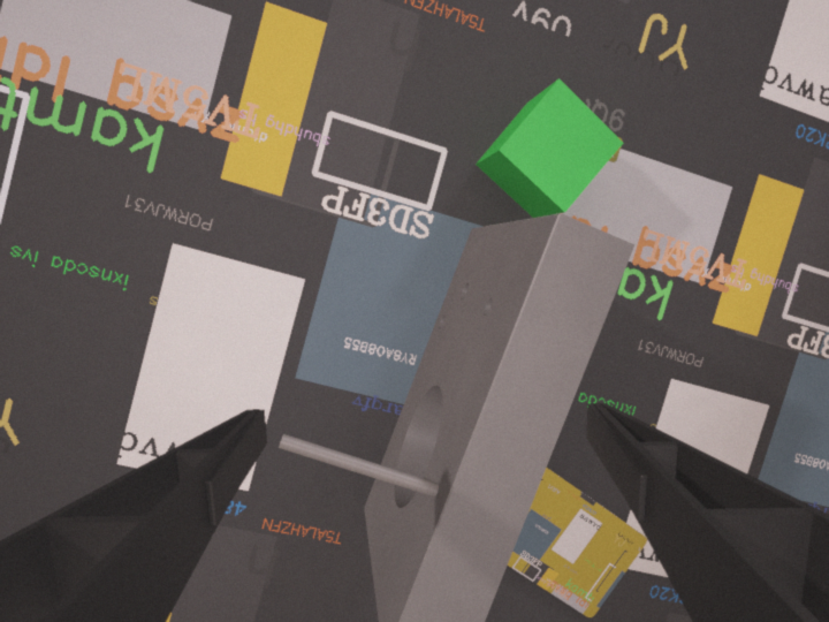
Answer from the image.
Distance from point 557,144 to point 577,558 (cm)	21.5 centimeters
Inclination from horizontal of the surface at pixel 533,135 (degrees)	0 deg
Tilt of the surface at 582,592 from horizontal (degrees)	0 deg
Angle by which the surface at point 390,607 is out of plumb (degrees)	0 deg
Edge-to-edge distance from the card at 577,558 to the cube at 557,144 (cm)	12.4 centimeters
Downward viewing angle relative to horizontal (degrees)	80 deg
